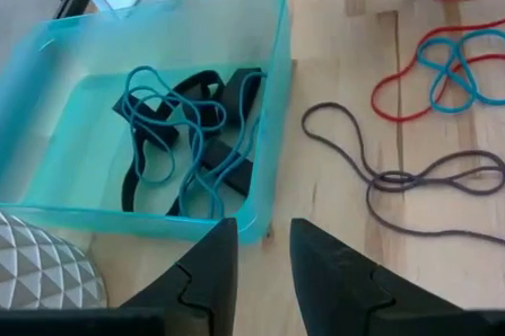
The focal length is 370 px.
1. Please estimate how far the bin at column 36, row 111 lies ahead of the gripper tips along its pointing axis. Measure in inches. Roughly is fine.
11 inches
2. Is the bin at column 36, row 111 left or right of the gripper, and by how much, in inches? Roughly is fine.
8 inches left
